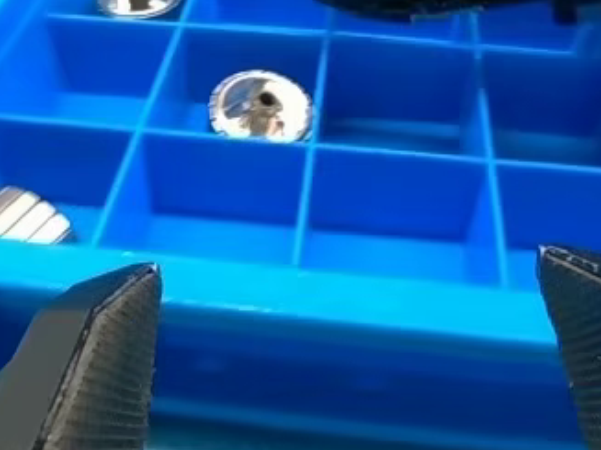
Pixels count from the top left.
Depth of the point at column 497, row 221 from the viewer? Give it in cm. I'd say 18.7 cm.
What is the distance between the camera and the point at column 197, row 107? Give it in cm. That's 25.2 cm.
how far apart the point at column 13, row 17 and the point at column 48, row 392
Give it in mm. They're about 179 mm apart.
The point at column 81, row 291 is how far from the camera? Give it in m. Around 0.091 m.
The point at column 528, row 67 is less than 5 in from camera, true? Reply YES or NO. NO.
